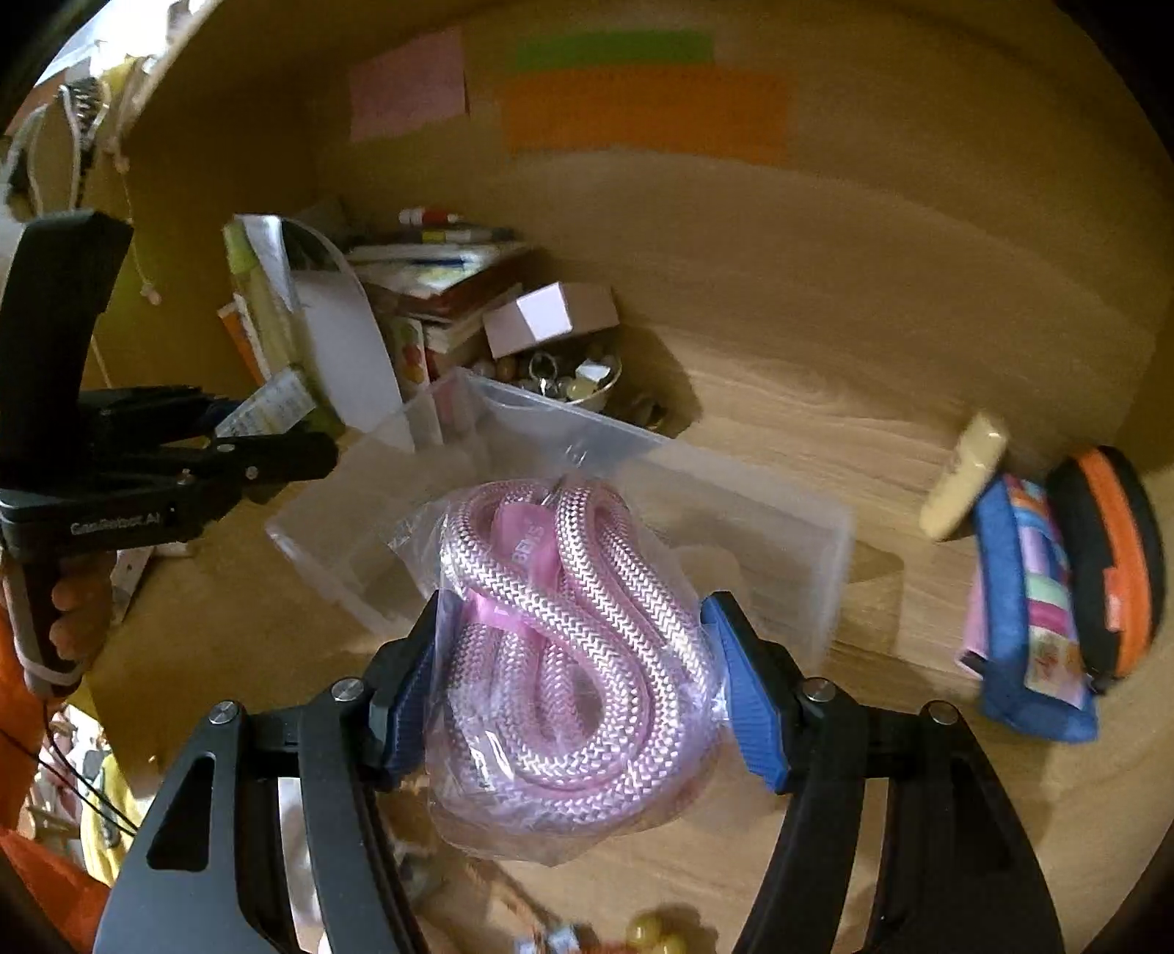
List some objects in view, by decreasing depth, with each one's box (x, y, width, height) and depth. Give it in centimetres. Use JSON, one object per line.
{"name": "small white box", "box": [484, 283, 135, 75], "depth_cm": 27.4}
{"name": "book", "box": [346, 241, 184, 27], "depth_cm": 27.0}
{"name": "clear plastic box", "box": [268, 370, 585, 301], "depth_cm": 22.9}

